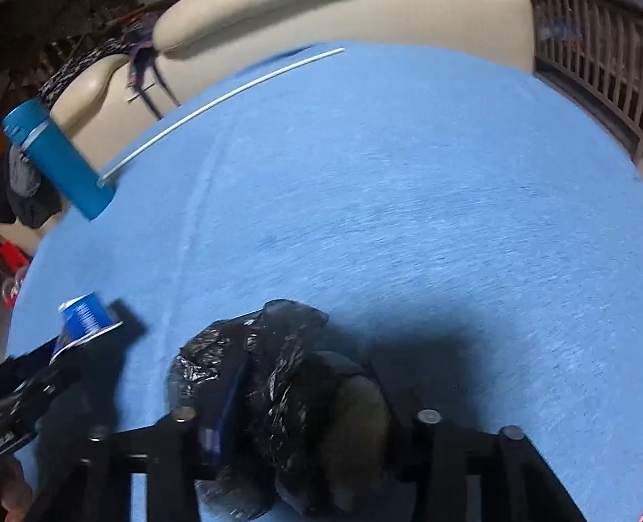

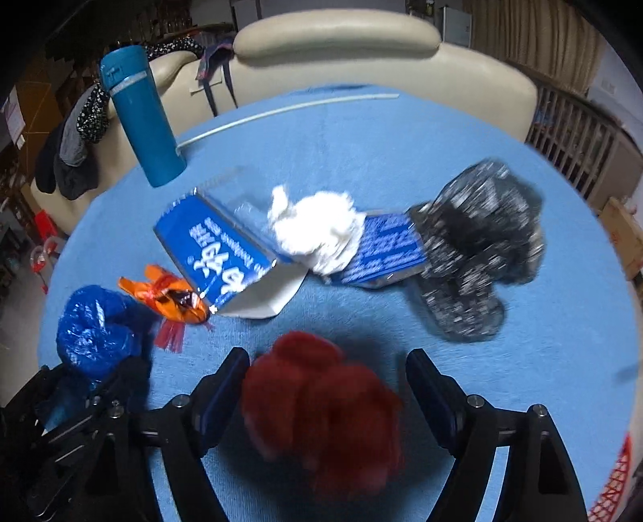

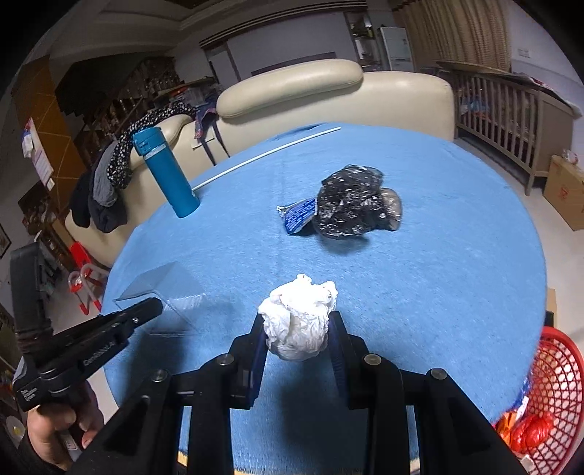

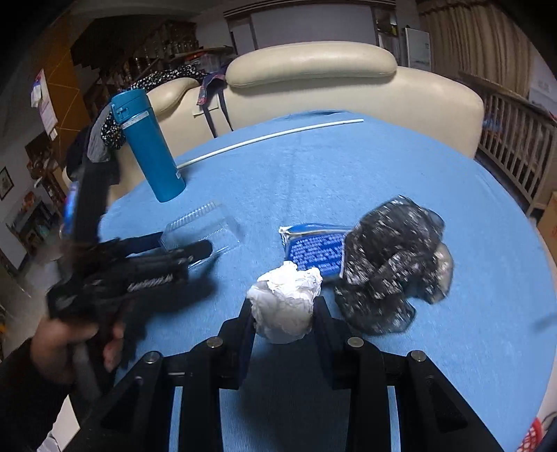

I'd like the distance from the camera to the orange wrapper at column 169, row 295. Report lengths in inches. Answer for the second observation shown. About 5.1 inches.
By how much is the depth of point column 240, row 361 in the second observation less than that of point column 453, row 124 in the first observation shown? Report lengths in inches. 5.2 inches.
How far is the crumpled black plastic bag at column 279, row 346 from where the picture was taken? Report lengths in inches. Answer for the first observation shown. About 4.4 inches.
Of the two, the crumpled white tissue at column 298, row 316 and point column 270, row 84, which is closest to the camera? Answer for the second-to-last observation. The crumpled white tissue at column 298, row 316.
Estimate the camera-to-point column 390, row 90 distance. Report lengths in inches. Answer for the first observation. About 11.9 inches.
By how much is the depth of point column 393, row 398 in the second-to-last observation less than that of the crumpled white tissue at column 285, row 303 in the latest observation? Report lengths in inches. 2.1 inches.
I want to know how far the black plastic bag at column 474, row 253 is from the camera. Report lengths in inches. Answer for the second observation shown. About 4.5 inches.
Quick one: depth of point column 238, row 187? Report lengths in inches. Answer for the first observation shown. About 10.0 inches.
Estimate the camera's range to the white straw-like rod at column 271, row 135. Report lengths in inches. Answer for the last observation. About 18.6 inches.
